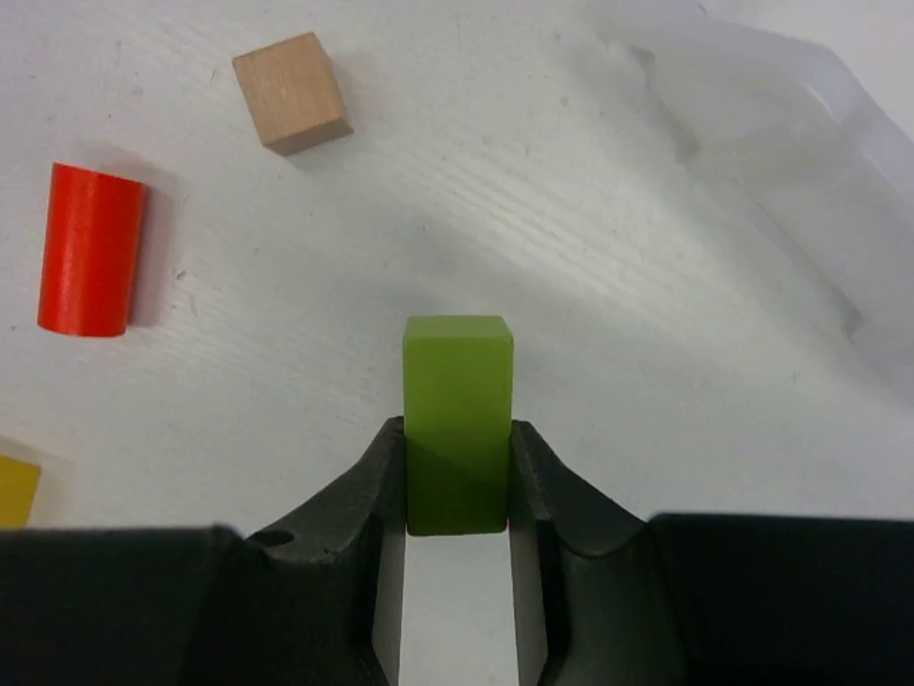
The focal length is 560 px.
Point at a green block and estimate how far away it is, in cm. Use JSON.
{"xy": [457, 375], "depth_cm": 12.1}
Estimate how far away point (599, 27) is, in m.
0.18
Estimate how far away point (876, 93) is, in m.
0.18
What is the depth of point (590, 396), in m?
0.20
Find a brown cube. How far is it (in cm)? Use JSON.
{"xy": [292, 92], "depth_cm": 15.5}
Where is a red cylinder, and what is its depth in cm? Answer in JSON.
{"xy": [90, 267], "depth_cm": 16.5}
